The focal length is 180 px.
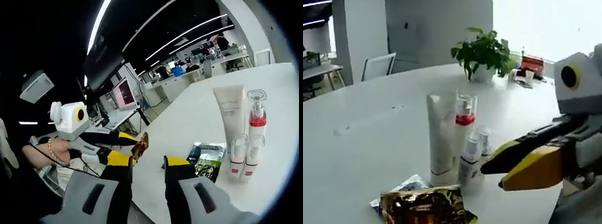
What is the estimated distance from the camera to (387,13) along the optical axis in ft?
10.992

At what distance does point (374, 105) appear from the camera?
70.3cm

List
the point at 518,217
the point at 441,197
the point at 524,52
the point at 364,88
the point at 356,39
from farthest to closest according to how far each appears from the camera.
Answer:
the point at 356,39
the point at 524,52
the point at 364,88
the point at 518,217
the point at 441,197

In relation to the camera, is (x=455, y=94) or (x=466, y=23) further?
(x=466, y=23)

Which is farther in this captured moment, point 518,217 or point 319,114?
point 319,114

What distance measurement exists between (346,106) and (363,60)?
227.7 cm

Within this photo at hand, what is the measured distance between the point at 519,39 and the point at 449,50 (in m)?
1.179

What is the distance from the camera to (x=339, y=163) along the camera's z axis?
365 millimetres

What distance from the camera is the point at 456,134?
319mm

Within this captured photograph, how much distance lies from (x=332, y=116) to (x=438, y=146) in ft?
1.797

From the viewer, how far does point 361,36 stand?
2.435 metres

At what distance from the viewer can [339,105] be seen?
70.6cm

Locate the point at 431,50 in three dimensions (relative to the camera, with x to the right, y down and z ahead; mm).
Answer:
(-337, -1107, 3093)

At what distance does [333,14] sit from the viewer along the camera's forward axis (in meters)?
2.294

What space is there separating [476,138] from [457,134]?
4.9cm

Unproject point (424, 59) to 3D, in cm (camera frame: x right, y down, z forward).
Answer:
(-48.4, -99.4, 323.6)

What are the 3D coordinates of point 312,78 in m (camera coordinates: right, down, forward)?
(-2.423, -0.738, 2.492)

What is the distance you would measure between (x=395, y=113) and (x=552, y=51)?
2281 mm

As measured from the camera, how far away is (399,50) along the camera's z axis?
3.504 m

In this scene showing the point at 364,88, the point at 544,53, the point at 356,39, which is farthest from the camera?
the point at 356,39

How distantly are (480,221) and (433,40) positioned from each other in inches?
122.59

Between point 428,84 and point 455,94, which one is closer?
point 455,94

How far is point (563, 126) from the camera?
17.3 cm
